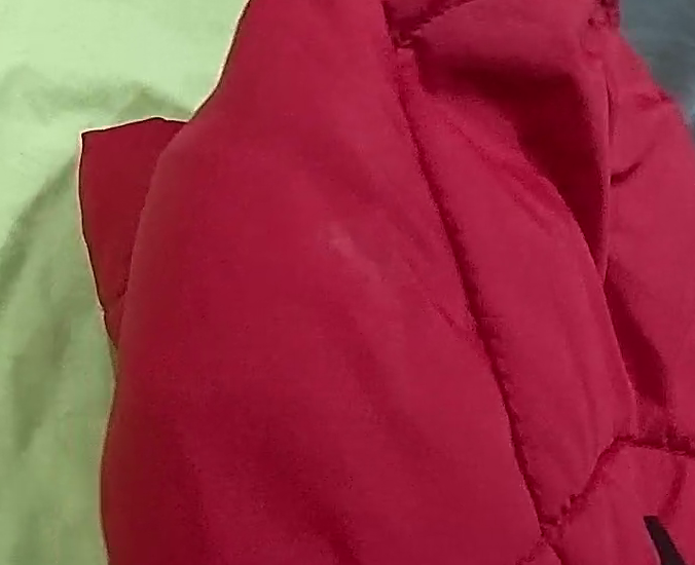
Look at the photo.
| camera distance difference pixel [70, 204] vs pixel [27, 486] (mm) | 39 |
| pixel [92, 444] camera distance (mm) | 158 |
| pixel [59, 415] depth estimate (mm) | 157 |
